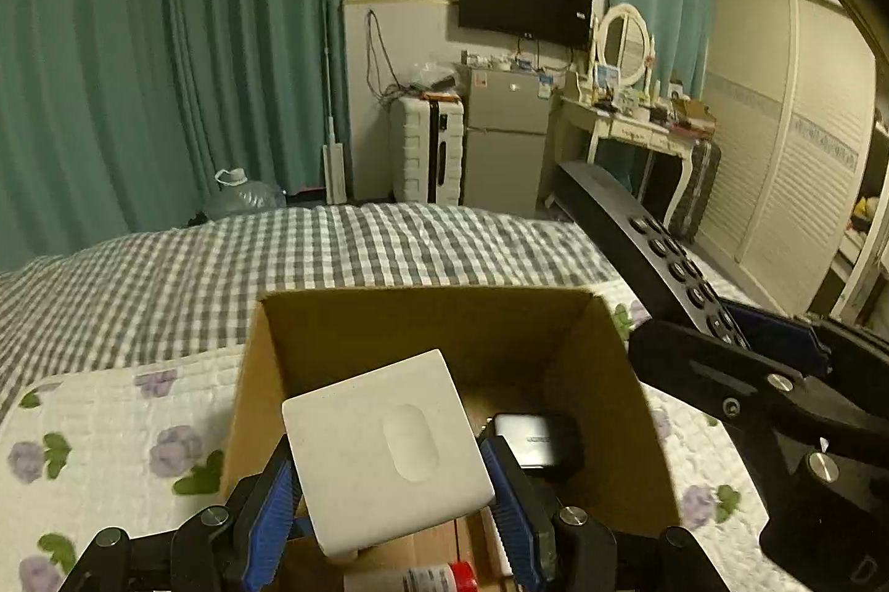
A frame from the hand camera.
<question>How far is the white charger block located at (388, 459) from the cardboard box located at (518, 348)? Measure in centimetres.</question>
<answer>It comes to 19.7 centimetres.</answer>
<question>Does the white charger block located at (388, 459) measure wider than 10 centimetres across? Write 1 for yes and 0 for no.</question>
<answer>0</answer>
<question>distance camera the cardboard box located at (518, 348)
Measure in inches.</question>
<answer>About 10.5 inches.</answer>
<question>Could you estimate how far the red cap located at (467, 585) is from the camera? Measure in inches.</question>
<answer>About 7.3 inches from the camera.</answer>
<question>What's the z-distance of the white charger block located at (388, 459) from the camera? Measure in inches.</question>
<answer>About 3.7 inches from the camera.</answer>
